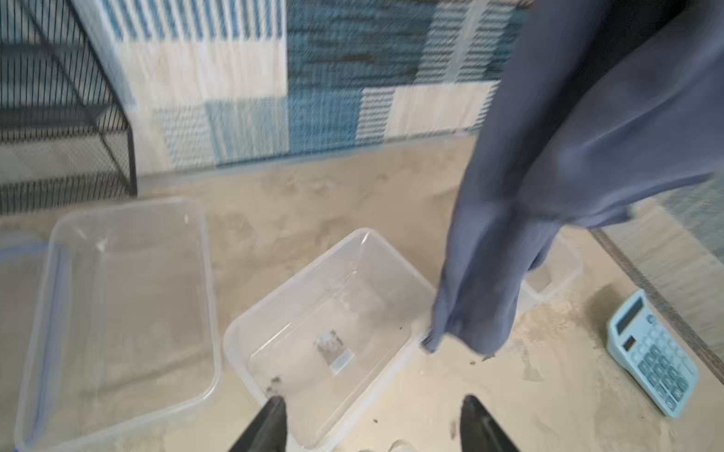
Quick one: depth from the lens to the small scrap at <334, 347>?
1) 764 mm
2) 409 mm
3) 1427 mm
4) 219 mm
2
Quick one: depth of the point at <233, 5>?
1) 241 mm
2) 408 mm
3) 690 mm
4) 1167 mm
2
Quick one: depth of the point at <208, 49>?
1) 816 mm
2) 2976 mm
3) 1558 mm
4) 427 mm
4
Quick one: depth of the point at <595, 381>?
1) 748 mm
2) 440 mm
2
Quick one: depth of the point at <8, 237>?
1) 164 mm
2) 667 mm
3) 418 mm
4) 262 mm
3
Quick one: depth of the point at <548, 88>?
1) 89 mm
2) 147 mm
2
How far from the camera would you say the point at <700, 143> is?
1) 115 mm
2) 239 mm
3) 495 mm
1
